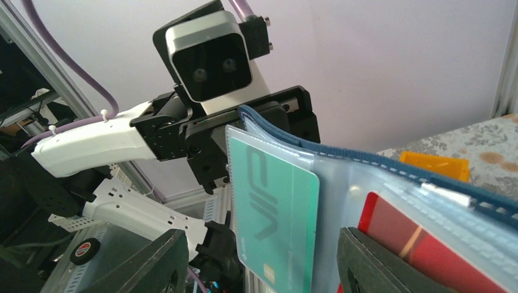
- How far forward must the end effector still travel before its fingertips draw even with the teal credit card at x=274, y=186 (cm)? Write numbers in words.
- two centimetres
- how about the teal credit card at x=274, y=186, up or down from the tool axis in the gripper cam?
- up
